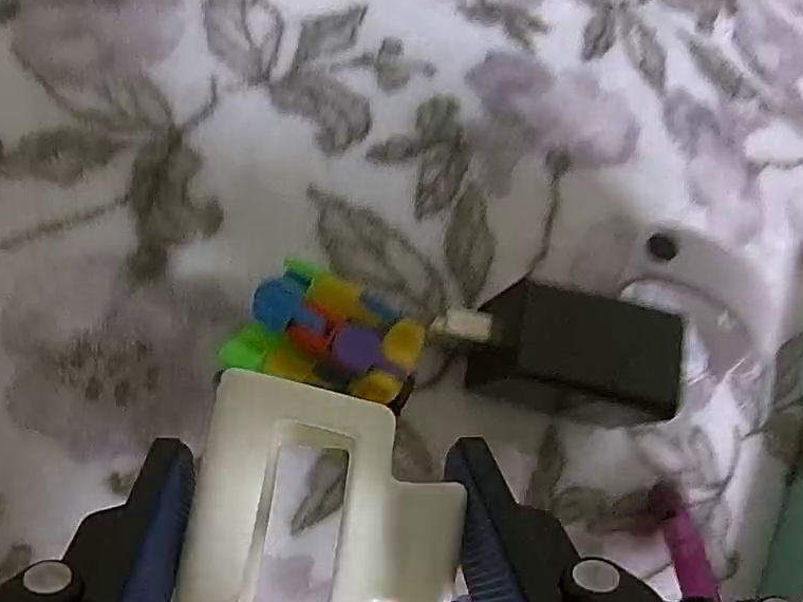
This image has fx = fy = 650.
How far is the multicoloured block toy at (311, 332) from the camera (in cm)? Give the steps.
Actual size ≈ 4.0 cm
Edge pixels: (252, 310), (412, 372)
Size in pixels = √((412 − 252)² + (372 − 310)²) = 172 px
Depth = focal length × actual size / size in pixels = 650 × 4.0 / 172 = 15.1 cm
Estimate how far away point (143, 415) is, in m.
0.17
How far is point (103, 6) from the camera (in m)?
0.19
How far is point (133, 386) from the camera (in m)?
0.17
